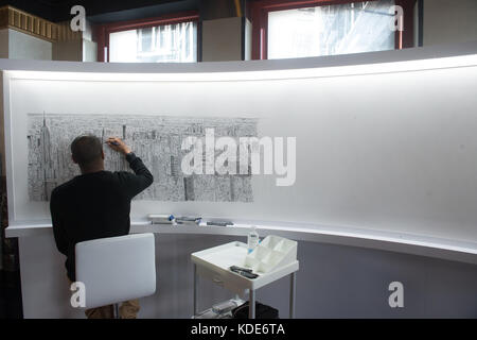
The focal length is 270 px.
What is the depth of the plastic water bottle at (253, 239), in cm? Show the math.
Edges: (252, 226), (252, 251)
Physical span ≈ 14.1 cm
Apparent span = 251 - 226 = 25 px
Depth = focal length × physical span / apparent span = 270 × 14.1 / 25 = 152.3 cm
